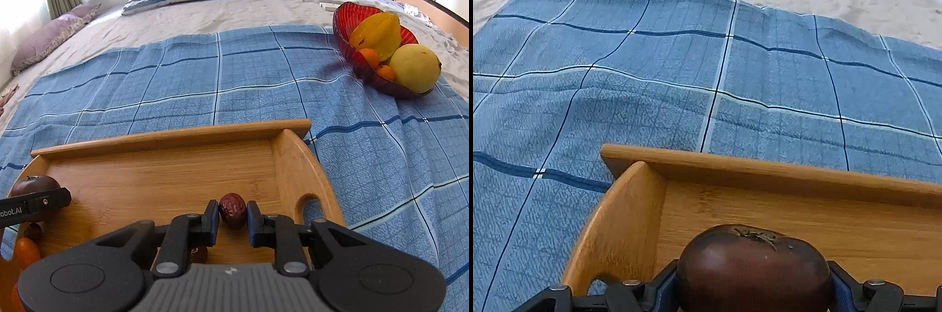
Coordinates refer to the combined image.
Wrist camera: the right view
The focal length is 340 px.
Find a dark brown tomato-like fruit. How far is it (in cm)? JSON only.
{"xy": [753, 284], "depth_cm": 11.3}
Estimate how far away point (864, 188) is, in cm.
21.8
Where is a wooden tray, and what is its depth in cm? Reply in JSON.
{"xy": [848, 217], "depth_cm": 21.5}
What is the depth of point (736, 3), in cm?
38.2
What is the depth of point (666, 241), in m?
0.183
